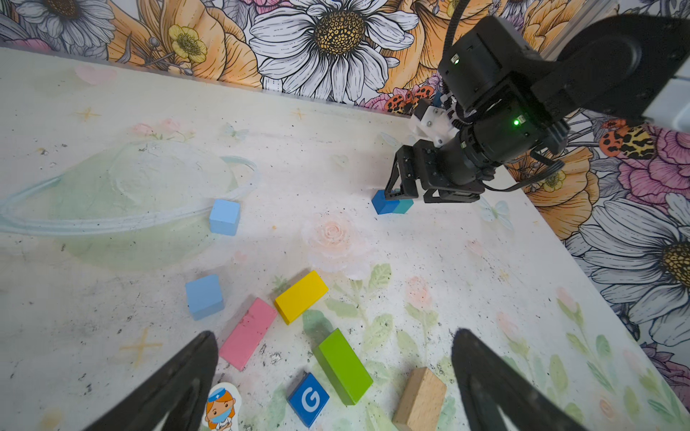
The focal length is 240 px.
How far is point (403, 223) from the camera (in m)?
0.431
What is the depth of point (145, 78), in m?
0.424
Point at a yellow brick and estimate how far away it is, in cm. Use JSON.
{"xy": [300, 297], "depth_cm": 28.8}
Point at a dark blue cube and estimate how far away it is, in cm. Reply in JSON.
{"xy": [307, 400], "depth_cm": 23.6}
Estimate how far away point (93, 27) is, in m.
0.406
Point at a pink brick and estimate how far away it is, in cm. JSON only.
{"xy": [240, 344], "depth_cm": 24.3}
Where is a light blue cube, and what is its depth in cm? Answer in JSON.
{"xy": [224, 220], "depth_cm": 29.4}
